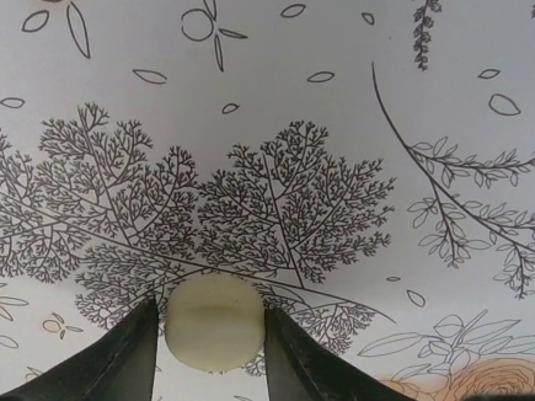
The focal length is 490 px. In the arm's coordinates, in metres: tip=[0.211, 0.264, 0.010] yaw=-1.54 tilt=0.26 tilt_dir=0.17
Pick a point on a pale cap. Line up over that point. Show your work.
Pale cap: pixel (213, 320)
Where the gripper would land: (209, 314)
Error right in the picture ≈ 0.001 m
Error up in the picture ≈ 0.006 m
Picture right, in the arm's axes = (cos(yaw), sin(yaw)) = (cos(-1.54), sin(-1.54)) = (0.031, -1.000)
Picture up, in the arm's axes = (-sin(yaw), cos(yaw)) = (1.000, 0.031)
Move = error right * picture right + error up * picture up = 0.001 * (0.031, -1.000) + 0.006 * (1.000, 0.031) = (0.006, -0.001) m
Goal = tip + move = (0.211, 0.264) + (0.006, -0.001) = (0.217, 0.263) m
Distance to move = sqrt(0.006^2 + (-0.001)^2) = 0.006 m
Lined up before the move (within 0.02 m)? 0.006 < 0.02, so yes
